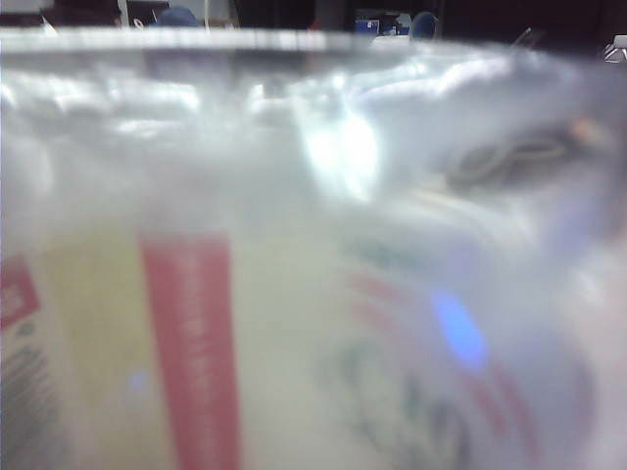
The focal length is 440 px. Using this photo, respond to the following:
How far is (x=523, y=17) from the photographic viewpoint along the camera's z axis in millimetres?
1137
